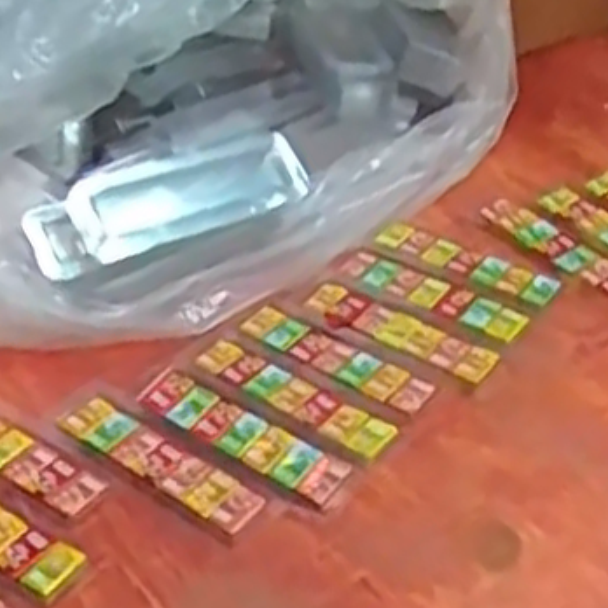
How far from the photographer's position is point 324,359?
62.0cm

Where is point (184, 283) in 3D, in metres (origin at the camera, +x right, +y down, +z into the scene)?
(-0.069, -0.012, 0.667)

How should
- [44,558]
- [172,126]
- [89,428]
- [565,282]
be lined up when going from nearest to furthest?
[44,558] → [89,428] → [565,282] → [172,126]

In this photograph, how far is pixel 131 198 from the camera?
663mm

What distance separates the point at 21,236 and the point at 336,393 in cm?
20.4

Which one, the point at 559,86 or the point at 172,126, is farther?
the point at 559,86

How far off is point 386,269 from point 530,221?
0.343 feet

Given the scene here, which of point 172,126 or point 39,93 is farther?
point 172,126

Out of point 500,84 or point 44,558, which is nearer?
point 44,558

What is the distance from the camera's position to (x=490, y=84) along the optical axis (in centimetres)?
79.6

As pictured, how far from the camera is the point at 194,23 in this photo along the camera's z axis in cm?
70.4

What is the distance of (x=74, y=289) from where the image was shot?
2.071ft

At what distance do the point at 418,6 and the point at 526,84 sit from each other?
112 mm

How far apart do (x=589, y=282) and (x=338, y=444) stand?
0.20 m

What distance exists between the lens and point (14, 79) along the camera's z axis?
62.8 centimetres

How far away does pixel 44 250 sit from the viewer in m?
0.65

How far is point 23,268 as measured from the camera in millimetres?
605

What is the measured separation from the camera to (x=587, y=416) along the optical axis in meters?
0.59

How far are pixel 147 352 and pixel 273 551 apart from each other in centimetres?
16.3

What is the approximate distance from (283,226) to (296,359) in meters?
0.10

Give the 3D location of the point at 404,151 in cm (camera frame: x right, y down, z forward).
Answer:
(6.7, -10.2, 75.1)

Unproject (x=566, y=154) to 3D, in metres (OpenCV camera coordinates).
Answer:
(0.188, -0.107, 0.800)

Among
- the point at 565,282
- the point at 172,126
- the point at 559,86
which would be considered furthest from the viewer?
the point at 559,86
